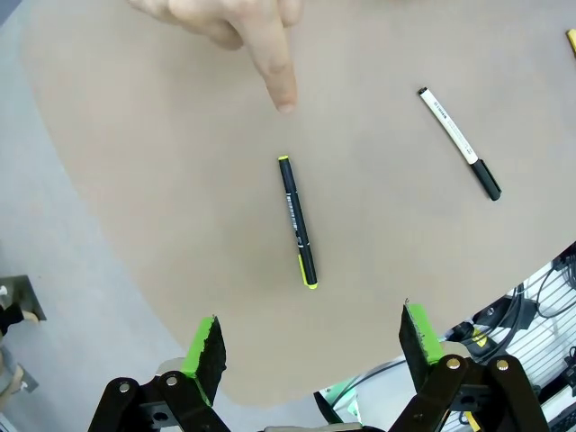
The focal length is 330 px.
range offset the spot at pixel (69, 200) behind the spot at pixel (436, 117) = 95.3 centimetres
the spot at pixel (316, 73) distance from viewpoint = 27.4 centimetres
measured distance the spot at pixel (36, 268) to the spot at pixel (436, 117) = 180.9 centimetres
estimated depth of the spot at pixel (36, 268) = 132.6 centimetres
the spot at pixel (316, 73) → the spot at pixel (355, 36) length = 5.3 centimetres
